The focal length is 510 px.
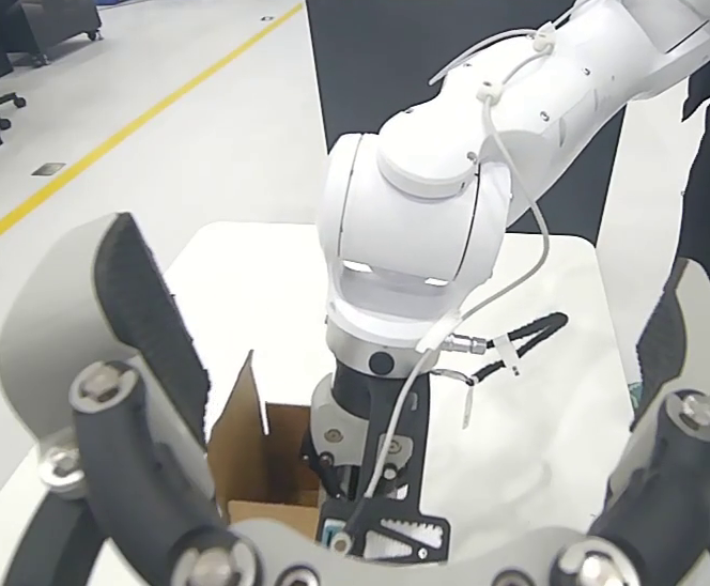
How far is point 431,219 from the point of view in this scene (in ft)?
0.847

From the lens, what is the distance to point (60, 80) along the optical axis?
3439 millimetres

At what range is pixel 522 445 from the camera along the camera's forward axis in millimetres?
486

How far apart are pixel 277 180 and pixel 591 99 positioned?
6.605ft

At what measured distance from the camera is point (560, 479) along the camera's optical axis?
1.500 ft

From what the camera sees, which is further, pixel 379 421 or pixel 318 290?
pixel 318 290

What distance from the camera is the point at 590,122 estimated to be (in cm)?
30.1

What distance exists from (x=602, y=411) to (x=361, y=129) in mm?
939

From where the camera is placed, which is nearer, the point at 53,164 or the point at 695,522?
the point at 695,522

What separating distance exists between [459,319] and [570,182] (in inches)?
41.97

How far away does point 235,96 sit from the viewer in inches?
117.21

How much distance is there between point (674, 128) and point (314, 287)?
2445mm

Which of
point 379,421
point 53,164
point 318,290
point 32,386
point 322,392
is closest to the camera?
point 32,386

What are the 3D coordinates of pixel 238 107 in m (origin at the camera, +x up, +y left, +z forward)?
(1.046, 0.659, 2.852)

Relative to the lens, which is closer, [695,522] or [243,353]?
[695,522]

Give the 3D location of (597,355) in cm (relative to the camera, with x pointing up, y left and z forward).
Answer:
(-7.0, -26.5, 54.7)

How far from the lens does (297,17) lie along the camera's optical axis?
4.202m

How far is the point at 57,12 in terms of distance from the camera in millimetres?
3685

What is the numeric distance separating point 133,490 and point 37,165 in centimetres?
292.3

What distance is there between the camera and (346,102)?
3.949 feet

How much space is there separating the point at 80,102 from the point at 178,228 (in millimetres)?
1744

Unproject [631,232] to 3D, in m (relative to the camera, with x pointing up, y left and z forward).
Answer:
(0.212, -0.995, 1.742)

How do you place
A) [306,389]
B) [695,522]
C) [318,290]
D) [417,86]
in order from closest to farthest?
[695,522] → [306,389] → [318,290] → [417,86]
